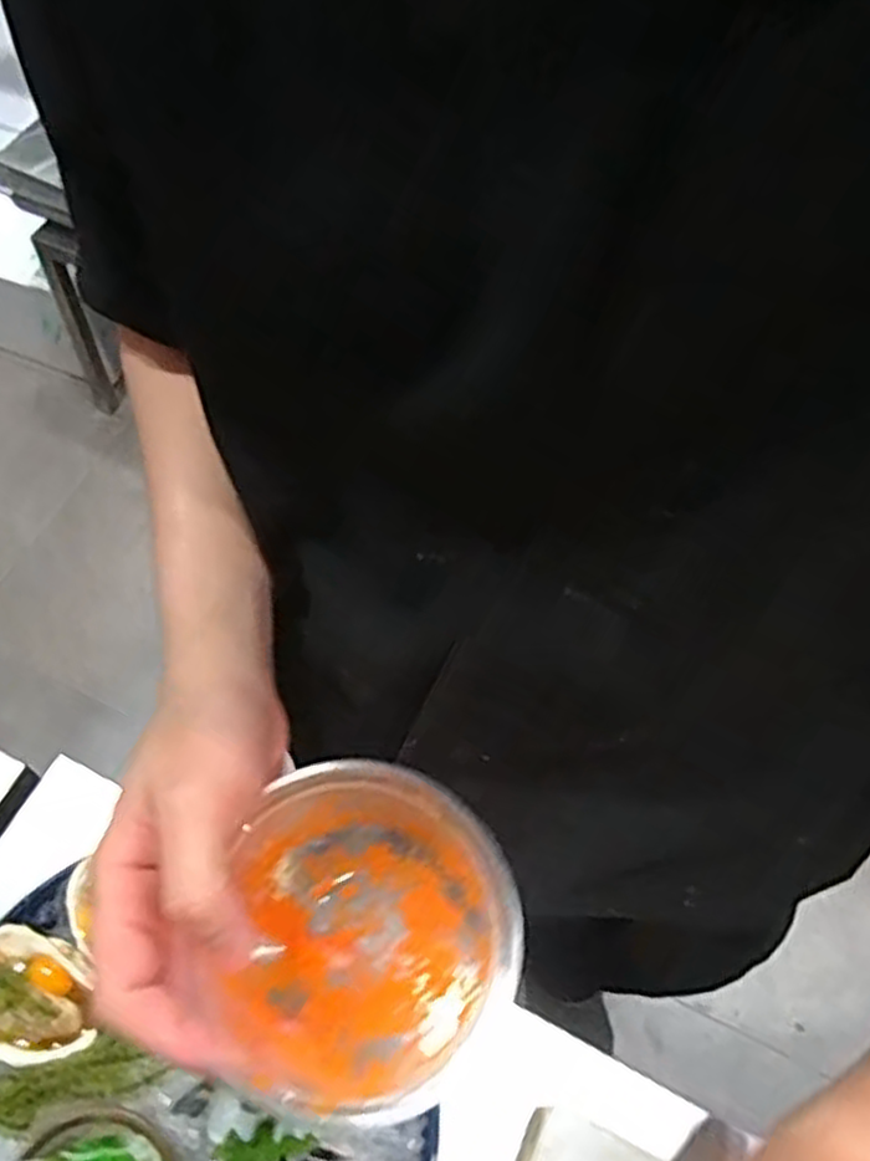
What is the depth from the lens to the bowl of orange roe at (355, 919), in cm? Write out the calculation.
Opposite edges: (371, 761), (371, 1127)
Actual span parallel to the image plane: about 12.6 cm
Span in pixels = 1127 - 761 = 366 px
Focal length: about 860 px
Depth = focal length * actual span / span in pixels = 860 * 12.6 / 366 = 29.6 cm
